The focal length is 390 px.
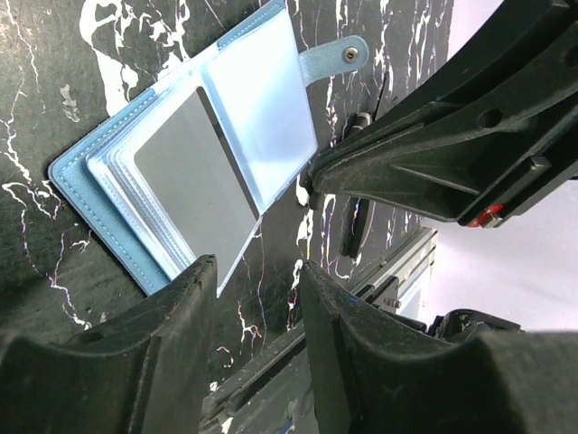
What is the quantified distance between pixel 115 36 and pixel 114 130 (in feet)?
0.121

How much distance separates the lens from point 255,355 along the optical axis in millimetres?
277

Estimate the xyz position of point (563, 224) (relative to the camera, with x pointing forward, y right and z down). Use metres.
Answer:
(0.565, 0.381, 0.011)

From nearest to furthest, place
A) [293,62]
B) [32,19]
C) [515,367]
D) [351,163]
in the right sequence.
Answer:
[515,367], [32,19], [351,163], [293,62]

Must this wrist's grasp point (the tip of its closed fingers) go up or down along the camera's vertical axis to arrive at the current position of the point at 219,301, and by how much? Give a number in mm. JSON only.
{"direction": "down", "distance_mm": 32}

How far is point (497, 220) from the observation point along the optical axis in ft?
0.686

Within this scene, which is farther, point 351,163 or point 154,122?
point 351,163

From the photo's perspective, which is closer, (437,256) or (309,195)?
(309,195)

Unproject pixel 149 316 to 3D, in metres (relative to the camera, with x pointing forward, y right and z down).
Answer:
(0.086, -0.031, 0.022)

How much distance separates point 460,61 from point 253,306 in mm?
185

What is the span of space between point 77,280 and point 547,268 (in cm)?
64.2

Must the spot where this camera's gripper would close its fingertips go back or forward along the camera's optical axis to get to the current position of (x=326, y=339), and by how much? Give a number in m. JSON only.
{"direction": "back", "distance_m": 0.061}

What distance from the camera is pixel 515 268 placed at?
61.9cm

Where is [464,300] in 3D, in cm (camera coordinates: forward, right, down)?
(67.7, 29.6, 14.2)

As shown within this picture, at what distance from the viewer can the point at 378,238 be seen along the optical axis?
1.492 feet

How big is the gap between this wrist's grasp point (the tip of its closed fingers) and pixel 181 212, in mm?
45

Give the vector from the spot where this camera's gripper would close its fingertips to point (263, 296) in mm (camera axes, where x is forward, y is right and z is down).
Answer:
(123, -6, 36)

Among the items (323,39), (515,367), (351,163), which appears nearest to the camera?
(515,367)

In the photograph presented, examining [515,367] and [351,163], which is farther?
[351,163]

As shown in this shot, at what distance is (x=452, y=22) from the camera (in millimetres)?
551

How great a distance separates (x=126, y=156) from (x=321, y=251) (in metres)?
0.219

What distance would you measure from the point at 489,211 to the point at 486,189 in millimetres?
20

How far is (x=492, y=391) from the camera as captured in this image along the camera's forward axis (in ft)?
0.108

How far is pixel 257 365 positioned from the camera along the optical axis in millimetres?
284

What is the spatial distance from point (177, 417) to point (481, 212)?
0.182 m

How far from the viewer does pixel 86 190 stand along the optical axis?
0.144 meters

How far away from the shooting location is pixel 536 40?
16.8 cm
